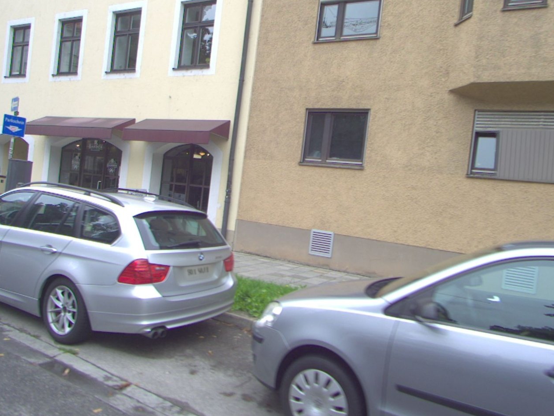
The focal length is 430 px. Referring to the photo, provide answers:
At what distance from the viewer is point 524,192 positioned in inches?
316

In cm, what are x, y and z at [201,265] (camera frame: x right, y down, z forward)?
(-75, 55, 434)

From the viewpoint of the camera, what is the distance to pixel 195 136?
10.7m

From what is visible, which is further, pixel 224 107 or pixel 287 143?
pixel 224 107

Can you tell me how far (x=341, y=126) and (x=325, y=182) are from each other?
10.6 feet

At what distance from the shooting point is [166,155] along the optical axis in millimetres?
12891

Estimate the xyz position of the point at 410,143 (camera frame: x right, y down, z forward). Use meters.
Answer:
(2.80, -1.30, 9.06)

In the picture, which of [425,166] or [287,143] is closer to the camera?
[425,166]

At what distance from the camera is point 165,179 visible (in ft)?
42.6

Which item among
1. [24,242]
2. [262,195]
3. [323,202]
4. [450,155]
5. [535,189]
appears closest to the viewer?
[24,242]

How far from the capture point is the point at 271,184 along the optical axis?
10.6m

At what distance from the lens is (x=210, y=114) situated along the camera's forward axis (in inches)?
455

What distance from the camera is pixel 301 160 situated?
1022 centimetres

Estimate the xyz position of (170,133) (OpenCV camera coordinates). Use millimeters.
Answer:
(-2717, -1827, 11141)

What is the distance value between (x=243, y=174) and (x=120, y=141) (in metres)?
4.60

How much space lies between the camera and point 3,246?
4562 millimetres

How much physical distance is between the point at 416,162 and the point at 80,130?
9.60 metres

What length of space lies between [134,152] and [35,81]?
5.61m

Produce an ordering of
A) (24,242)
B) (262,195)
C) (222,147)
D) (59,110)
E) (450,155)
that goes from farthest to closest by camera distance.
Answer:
(59,110) → (222,147) → (262,195) → (450,155) → (24,242)

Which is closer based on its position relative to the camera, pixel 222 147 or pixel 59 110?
pixel 222 147

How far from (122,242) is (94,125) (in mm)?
10342

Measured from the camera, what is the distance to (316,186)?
10002 mm

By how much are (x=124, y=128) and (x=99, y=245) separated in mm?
9174
